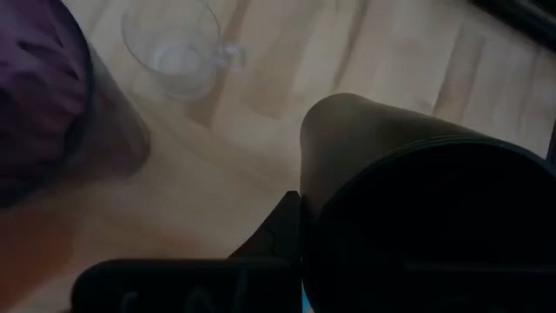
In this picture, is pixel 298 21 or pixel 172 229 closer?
pixel 172 229

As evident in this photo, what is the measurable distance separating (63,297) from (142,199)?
0.295ft

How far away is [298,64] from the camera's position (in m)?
0.313

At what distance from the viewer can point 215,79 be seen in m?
0.289

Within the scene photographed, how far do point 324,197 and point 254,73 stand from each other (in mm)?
247

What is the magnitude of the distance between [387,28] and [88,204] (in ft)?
1.208

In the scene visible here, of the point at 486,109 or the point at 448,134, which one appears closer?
the point at 448,134

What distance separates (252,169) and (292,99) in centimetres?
10.2

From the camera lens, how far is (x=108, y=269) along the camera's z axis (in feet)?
0.113

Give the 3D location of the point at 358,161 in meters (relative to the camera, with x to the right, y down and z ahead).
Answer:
(0.022, 0.001, 0.080)

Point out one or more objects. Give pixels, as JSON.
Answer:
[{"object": "clear glass", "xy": [174, 48]}, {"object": "purple translucent cup", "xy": [39, 91]}]

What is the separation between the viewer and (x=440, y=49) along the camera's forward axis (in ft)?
1.189

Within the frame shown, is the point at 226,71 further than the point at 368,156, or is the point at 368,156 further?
the point at 226,71

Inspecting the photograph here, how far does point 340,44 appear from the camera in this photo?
1.076ft

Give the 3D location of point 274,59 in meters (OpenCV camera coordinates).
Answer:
(-0.005, -0.109, 0.307)

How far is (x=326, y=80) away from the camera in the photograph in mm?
320

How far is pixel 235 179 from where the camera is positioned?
24.6cm

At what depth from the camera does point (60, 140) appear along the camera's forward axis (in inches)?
3.46
